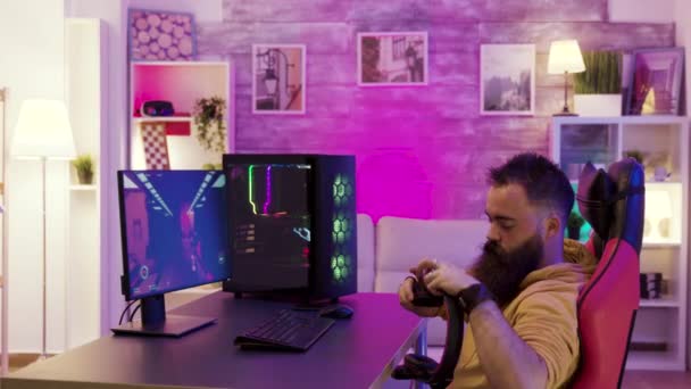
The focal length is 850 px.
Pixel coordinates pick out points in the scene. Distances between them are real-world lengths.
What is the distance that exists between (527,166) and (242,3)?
13.2ft

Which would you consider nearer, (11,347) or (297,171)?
(297,171)

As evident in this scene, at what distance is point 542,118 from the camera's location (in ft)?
18.4

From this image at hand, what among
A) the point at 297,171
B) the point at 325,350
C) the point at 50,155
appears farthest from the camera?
the point at 50,155

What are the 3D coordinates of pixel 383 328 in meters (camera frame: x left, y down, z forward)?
(-0.11, 0.38, 2.40)

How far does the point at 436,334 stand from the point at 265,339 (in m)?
2.57

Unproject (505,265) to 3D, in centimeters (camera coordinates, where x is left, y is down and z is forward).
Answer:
(-38, 17, 201)

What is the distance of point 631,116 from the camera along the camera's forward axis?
5238 millimetres

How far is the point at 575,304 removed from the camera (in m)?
1.78

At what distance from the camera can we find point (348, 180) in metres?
3.06

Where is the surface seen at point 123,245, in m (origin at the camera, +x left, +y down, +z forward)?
(0.56, 0.13, 2.15)

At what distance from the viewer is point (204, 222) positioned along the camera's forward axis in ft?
8.00

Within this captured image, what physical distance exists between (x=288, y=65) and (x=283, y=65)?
0.03 m

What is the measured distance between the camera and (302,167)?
2893 mm

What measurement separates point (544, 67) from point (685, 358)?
2.03 meters

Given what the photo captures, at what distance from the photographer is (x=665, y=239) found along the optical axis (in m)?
5.26

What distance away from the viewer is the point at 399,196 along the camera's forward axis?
562 cm

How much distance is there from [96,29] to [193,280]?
344 cm

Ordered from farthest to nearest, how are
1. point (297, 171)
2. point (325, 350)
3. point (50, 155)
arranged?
point (50, 155) > point (297, 171) > point (325, 350)

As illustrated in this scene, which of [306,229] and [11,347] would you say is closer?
[306,229]

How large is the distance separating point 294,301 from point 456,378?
925 mm

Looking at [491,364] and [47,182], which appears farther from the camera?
[47,182]

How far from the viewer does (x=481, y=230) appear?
4.64 m
